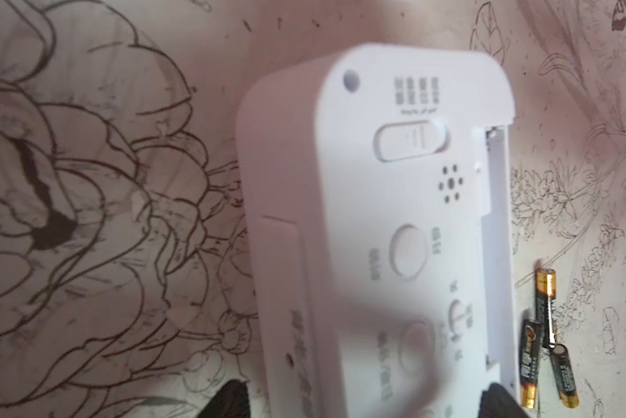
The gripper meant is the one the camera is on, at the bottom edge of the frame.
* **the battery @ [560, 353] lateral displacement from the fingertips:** Right 12.1 cm.
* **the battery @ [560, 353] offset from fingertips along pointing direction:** 10.9 cm.
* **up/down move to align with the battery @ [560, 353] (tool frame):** Down 10.9 cm.
